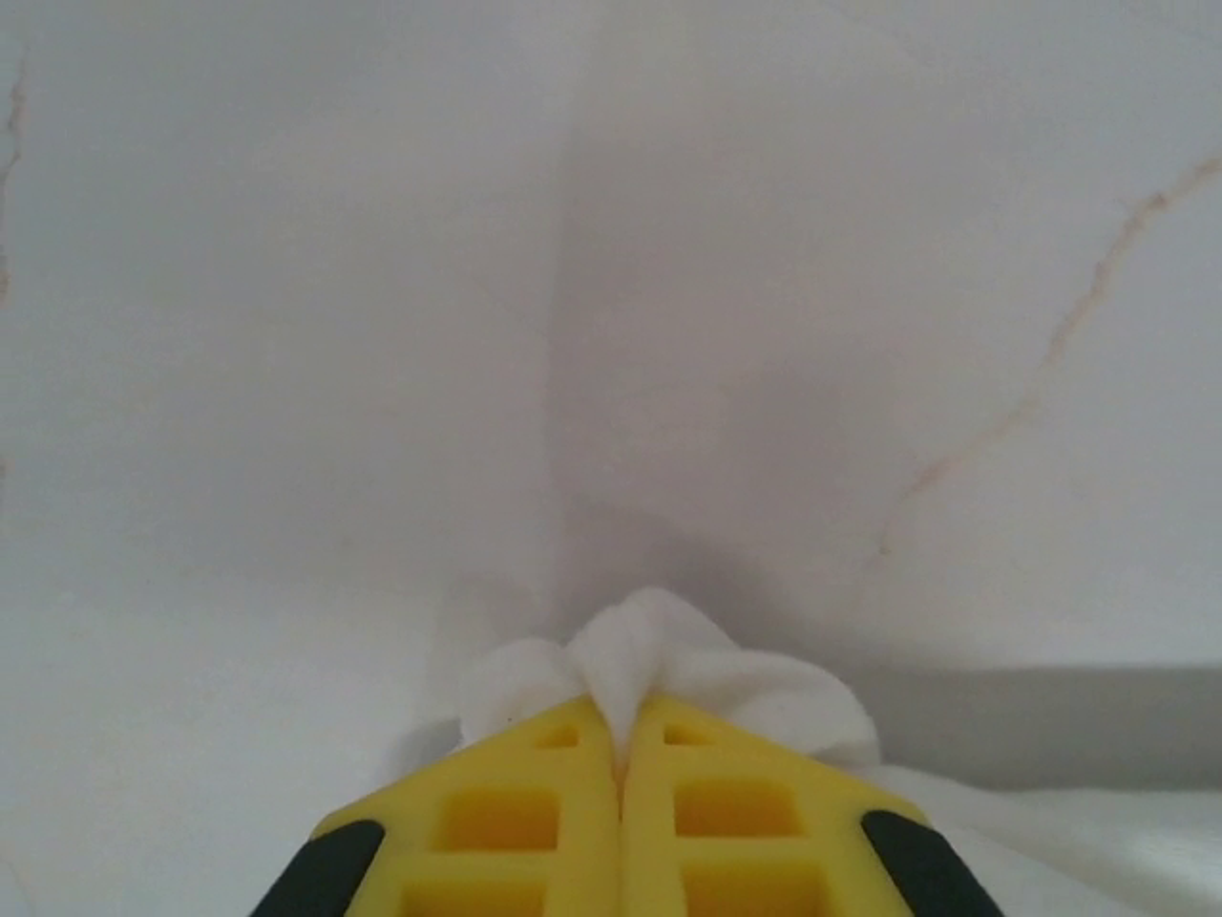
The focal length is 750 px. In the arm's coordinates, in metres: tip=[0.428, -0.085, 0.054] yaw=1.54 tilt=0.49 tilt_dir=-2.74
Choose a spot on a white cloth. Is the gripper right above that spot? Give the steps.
White cloth: at (1041, 864)
Going straight down, the gripper lands at: (665, 665)
Error right in the image ≈ 0.054 m
Error up in the image ≈ -0.021 m
Image right, in the arm's axes = (cos(yaw), sin(yaw)) = (cos(1.54), sin(1.54)) = (0.031, 1.000)
Image up, in the arm's axes = (-sin(yaw), cos(yaw)) = (-1.000, 0.031)
Move = error right · image right + error up · image up = 0.054 · (0.031, 1.000) + (-0.021) · (-1.000, 0.031) = (0.023, 0.053) m
New position = tip + move = (0.428, -0.085) + (0.023, 0.053) = (0.451, -0.032) m
Length of the move = √(0.023² + 0.053²) = 0.058 m
Lined up (within 0.02 m)? 0.058 ≥ 0.02, so no
